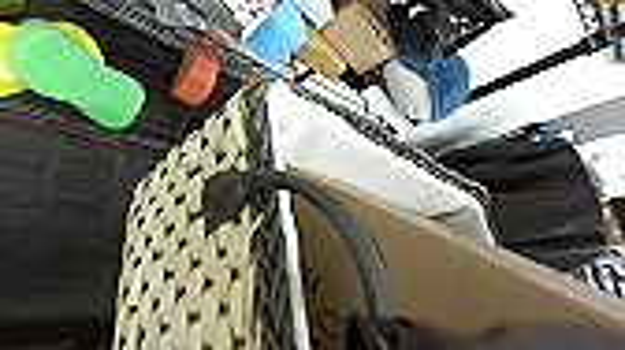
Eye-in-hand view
Need depth of the spot at (79, 117) from the camera. Give it in inches.
Answer: 27.8
checking depth order, the spot at (552, 132) or the spot at (407, 83) nearer the camera?
Answer: spot at (407, 83)
Which one is farther, camera-wise: the spot at (57, 80) or the spot at (135, 35)?
Answer: spot at (135, 35)
